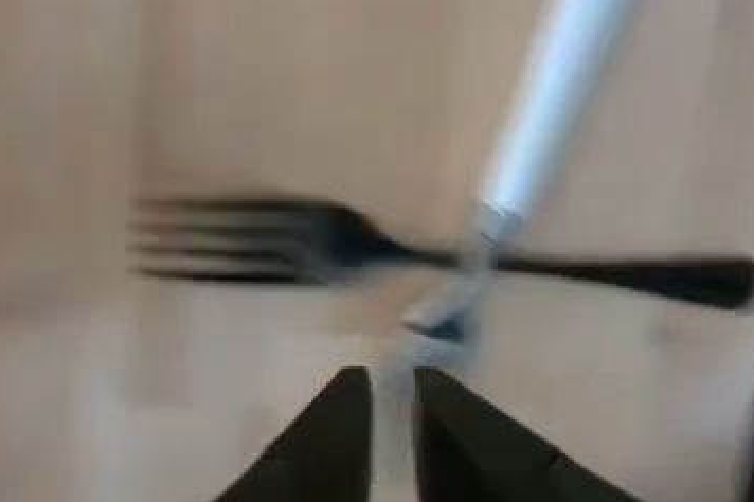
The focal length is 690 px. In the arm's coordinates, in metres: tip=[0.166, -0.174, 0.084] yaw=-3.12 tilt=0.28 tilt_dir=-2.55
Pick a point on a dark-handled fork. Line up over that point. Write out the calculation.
Dark-handled fork: pixel (284, 242)
Spot straight below the gripper: (294, 286)
Offset right in the image ≈ -0.003 m
Offset up in the image ≈ 0.013 m
Image right, in the arm's axes = (cos(yaw), sin(yaw)) = (cos(-3.12), sin(-3.12)) = (-1.000, -0.022)
Image up, in the arm's axes = (-sin(yaw), cos(yaw)) = (0.022, -1.000)
Move = offset right × image right + offset up × image up = -0.003 × (-1.000, -0.022) + 0.013 × (0.022, -1.000) = (0.003, -0.013) m
Target = tip + move = (0.166, -0.174) + (0.003, -0.013) = (0.169, -0.187) m
Distance to move = √(0.003² + (-0.013)²) = 0.013 m
Already lined up (within 0.02 m)? 0.013 < 0.02, so yes
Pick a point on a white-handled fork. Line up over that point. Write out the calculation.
White-handled fork: pixel (551, 75)
Spot straight below the gripper: (294, 286)
Offset right in the image ≈ 0.076 m
Offset up in the image ≈ 0.059 m
Image right, in the arm's axes = (cos(yaw), sin(yaw)) = (cos(-3.12), sin(-3.12)) = (-1.000, -0.022)
Image up, in the arm's axes = (-sin(yaw), cos(yaw)) = (0.022, -1.000)
Move = offset right × image right + offset up × image up = 0.076 × (-1.000, -0.022) + 0.059 × (0.022, -1.000) = (-0.075, -0.061) m
Target = tip + move = (0.166, -0.174) + (-0.075, -0.061) = (0.091, -0.235) m
Distance to move = √((-0.075)² + (-0.061)²) = 0.097 m
Already lined up (within 0.02 m)? 0.097 ≥ 0.02, so no
